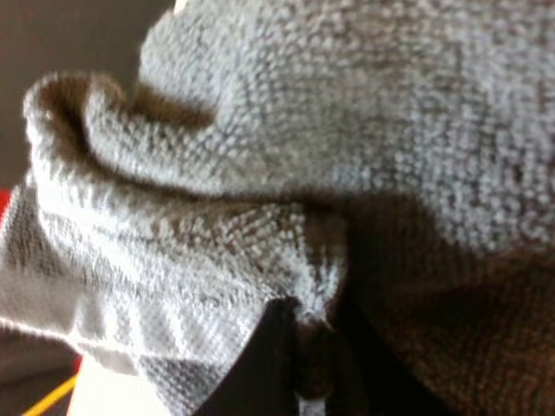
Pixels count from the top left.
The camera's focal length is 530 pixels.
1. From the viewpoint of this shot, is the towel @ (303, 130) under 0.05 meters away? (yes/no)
no
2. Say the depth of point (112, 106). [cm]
About 13.8 centimeters.
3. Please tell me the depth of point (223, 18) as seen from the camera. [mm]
109 millimeters or so.
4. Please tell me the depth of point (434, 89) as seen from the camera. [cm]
Close to 9.1 centimeters.
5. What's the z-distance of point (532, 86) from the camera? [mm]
Point (532, 86) sits about 83 millimeters away.
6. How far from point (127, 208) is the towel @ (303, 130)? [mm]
Approximately 51 millimeters.
